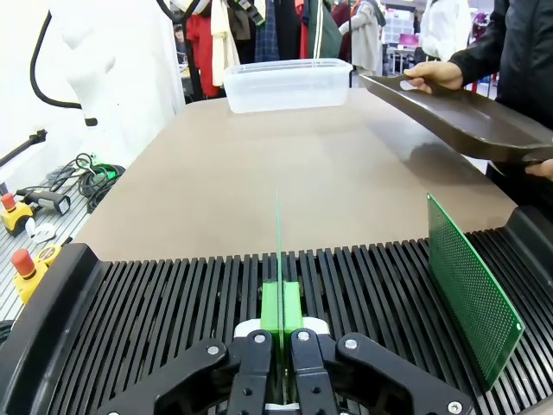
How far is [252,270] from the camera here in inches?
9.88

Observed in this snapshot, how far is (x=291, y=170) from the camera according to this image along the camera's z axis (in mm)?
435

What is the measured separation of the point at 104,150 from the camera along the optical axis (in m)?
0.80

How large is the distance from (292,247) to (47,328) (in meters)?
0.22

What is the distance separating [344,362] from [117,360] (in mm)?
165

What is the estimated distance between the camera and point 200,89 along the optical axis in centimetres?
204.5

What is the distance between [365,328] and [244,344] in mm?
120

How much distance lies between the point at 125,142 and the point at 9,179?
480mm

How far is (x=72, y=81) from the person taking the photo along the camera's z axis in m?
0.67

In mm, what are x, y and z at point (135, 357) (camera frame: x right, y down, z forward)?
(-97, 98, 183)

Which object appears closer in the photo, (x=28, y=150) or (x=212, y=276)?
(x=212, y=276)

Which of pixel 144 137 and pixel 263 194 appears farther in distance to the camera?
pixel 144 137

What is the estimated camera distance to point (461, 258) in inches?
6.46

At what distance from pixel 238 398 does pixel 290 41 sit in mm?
1911

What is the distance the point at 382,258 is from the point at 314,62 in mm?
737

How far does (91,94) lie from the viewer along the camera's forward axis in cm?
72.4

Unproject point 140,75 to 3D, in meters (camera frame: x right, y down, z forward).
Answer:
(-0.835, -0.848, 1.653)

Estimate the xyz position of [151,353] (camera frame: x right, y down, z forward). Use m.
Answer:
(-0.085, 0.094, 0.186)

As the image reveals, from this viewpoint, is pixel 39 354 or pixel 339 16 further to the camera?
pixel 339 16

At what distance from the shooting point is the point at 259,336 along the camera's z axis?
0.11 metres

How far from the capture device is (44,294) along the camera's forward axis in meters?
0.20

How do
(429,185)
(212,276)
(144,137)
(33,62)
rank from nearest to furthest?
(212,276) < (429,185) < (33,62) < (144,137)

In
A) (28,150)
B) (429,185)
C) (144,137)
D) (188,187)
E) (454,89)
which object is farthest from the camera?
(144,137)
